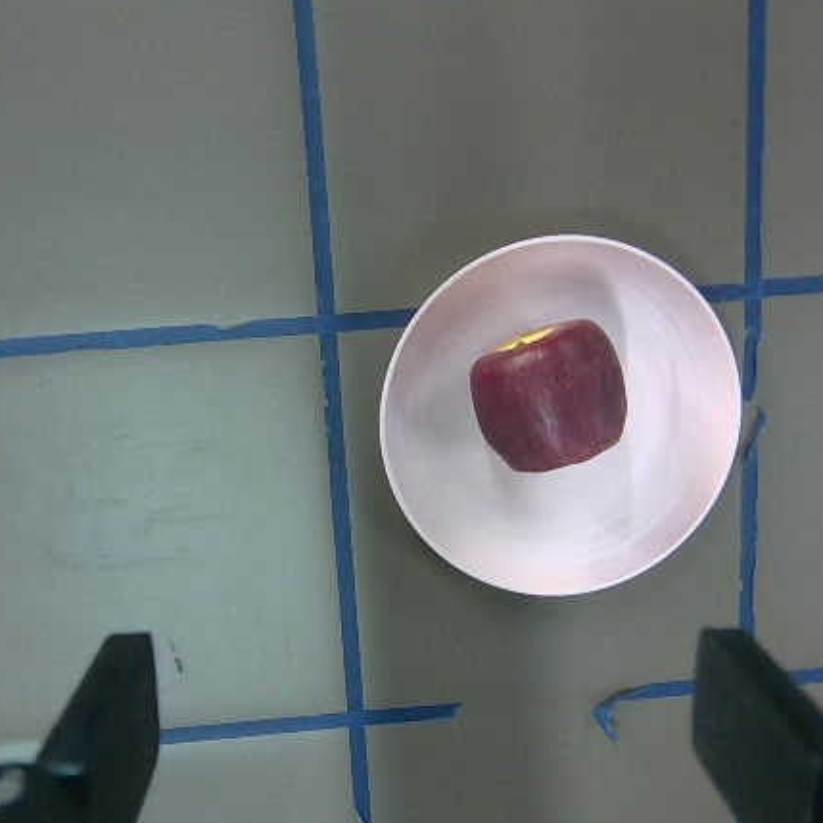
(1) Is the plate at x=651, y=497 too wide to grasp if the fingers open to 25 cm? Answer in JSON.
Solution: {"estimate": false}
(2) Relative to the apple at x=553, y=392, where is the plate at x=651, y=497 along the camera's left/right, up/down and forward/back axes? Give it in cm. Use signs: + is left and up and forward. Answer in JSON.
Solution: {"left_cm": -7.5, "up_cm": -5.6, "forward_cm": 8.9}
